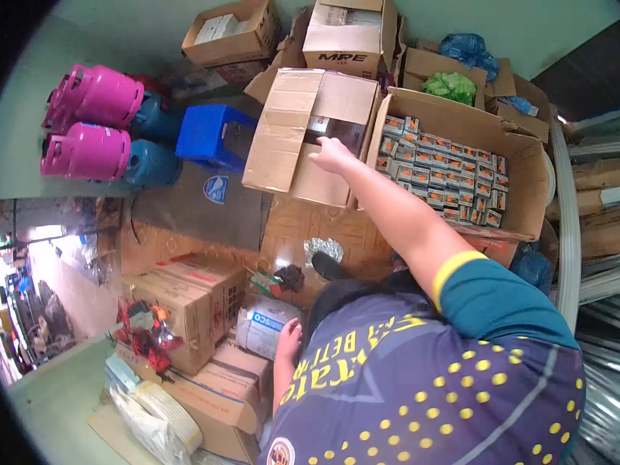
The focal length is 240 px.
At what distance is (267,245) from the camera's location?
4.963ft

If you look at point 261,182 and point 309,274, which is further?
point 309,274

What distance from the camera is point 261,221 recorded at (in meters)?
1.50

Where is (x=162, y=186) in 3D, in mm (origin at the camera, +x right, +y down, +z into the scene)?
(-1154, -359, 1569)

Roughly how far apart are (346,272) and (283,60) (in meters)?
1.26

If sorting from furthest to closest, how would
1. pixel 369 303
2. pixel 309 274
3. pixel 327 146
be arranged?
pixel 309 274 → pixel 327 146 → pixel 369 303

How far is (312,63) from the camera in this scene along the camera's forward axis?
0.80m

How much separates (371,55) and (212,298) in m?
1.31

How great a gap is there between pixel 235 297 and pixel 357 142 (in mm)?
1146

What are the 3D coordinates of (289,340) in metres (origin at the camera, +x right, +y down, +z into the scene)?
(-0.067, 0.312, 0.641)

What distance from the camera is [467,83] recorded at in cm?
80.8

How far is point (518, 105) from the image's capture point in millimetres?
894

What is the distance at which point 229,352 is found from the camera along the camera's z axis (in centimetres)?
122.4

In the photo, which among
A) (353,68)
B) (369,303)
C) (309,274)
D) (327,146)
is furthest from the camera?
(309,274)

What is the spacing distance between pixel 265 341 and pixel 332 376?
104.6 centimetres

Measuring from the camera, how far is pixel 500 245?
78.6cm

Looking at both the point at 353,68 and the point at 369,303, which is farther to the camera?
the point at 353,68

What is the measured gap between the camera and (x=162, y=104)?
1.16 meters

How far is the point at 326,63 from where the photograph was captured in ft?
2.57

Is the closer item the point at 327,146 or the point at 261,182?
the point at 327,146

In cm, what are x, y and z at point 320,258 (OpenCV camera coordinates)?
(6.1, 15.8, 145.3)

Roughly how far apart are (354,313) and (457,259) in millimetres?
210

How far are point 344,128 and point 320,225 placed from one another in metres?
0.73
